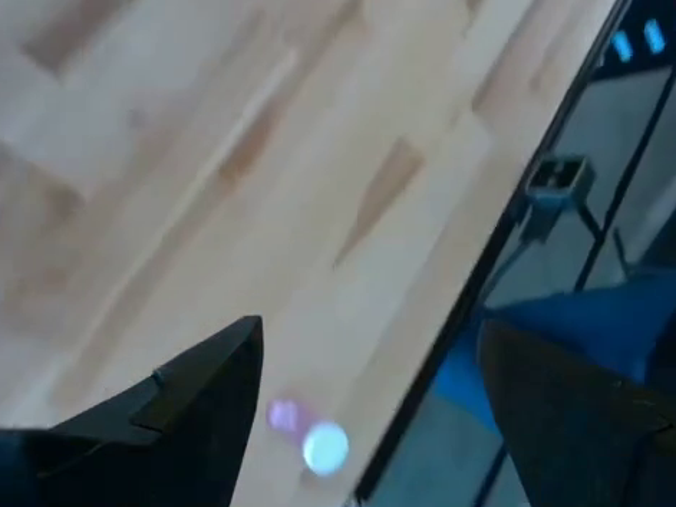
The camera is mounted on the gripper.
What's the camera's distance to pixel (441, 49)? 14.5 inches
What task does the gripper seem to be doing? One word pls Grasping
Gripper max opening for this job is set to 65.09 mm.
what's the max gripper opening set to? The max gripper opening is set to 65.09 mm.
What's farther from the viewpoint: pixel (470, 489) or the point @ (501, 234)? Pixel (470, 489)
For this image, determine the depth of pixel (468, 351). 17.0 inches
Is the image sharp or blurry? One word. Blurry
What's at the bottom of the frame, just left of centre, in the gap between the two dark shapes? small purple item with a pale round end
